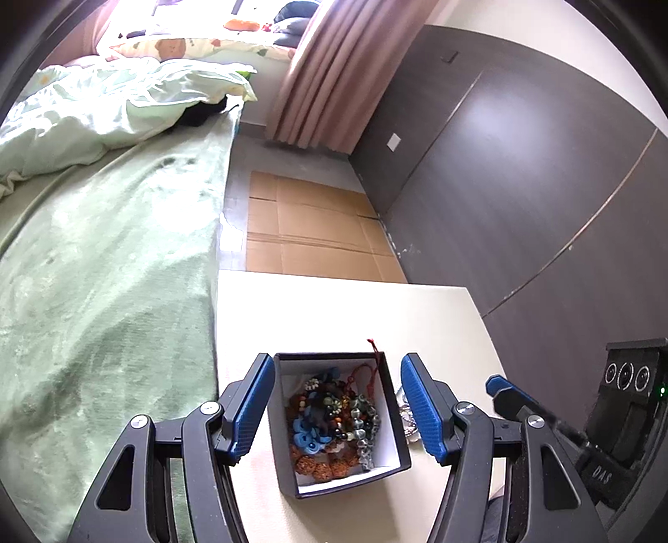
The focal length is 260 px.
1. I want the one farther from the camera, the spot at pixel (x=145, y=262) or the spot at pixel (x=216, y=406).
The spot at pixel (x=145, y=262)
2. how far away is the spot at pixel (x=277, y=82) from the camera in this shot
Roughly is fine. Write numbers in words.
One hundred ten centimetres
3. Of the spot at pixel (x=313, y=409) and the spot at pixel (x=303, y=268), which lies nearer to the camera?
The spot at pixel (x=313, y=409)
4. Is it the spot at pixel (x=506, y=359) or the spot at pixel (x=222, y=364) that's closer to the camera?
The spot at pixel (x=222, y=364)
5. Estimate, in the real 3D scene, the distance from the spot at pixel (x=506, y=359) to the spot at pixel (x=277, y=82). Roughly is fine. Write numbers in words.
One hundred seventy-two centimetres
